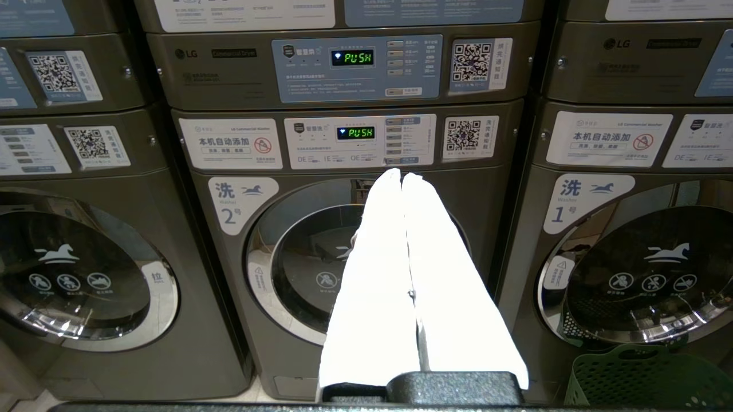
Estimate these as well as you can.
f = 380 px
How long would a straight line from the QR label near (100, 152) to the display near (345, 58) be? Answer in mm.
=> 523
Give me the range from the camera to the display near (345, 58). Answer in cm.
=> 63.5
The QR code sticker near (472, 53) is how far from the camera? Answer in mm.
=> 639
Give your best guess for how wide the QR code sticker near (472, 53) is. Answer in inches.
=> 2.5
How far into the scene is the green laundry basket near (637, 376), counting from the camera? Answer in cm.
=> 103.8
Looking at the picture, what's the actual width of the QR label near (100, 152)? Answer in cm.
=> 9.8
